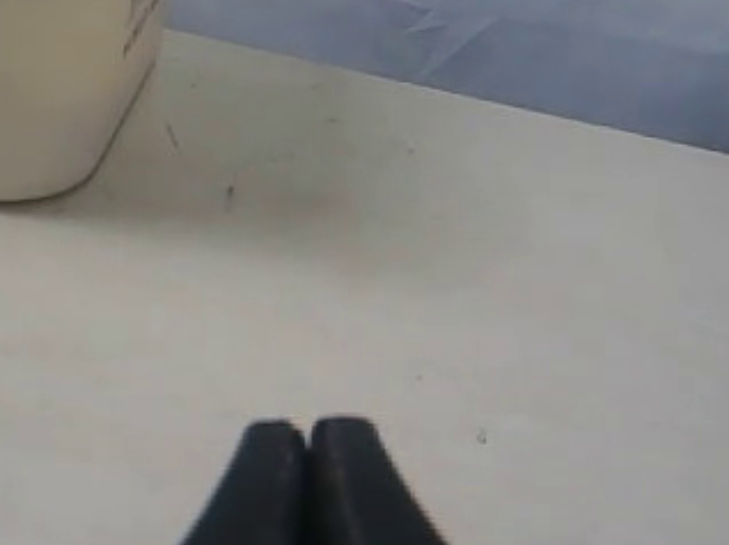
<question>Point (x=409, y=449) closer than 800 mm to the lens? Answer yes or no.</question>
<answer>yes</answer>
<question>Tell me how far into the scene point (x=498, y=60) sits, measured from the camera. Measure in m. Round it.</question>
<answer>0.79</answer>
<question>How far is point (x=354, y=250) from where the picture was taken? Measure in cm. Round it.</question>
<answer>51</answer>
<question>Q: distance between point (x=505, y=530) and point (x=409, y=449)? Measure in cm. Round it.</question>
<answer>4</answer>
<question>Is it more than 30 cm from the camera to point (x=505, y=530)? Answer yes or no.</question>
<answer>yes</answer>
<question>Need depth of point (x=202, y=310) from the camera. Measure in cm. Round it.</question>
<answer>45</answer>
